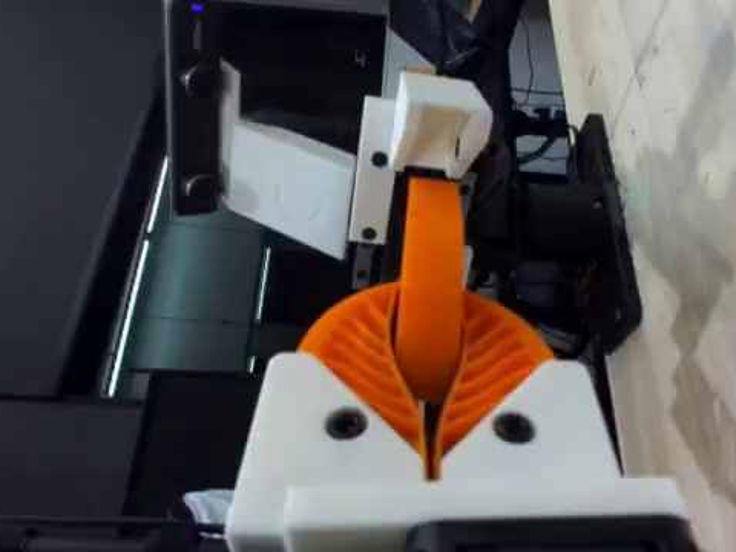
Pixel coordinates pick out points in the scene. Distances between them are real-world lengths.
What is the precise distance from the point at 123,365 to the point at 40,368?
0.441 metres

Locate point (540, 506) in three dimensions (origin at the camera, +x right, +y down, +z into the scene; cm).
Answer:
(2.5, 3.4, 8.1)

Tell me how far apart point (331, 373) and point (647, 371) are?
303 mm

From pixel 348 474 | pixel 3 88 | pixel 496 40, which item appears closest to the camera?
pixel 348 474

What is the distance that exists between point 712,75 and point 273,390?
0.310m

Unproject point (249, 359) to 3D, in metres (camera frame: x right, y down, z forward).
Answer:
(-0.629, 0.446, 3.064)

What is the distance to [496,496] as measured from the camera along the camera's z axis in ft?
0.269

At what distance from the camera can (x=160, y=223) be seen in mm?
3318

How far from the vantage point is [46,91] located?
9.529 feet

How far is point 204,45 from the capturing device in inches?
12.33

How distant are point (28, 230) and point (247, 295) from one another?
106.5 centimetres

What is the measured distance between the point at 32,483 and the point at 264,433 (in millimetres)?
2398

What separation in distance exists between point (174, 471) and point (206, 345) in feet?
4.262

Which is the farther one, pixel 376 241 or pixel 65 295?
pixel 65 295

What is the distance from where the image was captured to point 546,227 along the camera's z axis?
39.9cm

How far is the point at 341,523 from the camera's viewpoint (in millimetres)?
79

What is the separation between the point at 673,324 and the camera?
1.068 feet

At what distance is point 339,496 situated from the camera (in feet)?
0.274

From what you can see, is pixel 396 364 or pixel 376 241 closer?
pixel 396 364

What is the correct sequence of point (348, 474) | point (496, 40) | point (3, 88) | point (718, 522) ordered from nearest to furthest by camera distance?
point (348, 474)
point (718, 522)
point (496, 40)
point (3, 88)

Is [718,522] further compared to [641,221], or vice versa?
[641,221]

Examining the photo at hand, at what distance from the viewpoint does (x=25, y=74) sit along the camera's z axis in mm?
2938

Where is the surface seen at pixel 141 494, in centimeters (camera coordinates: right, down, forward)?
(-69.4, 67.5, 180.0)
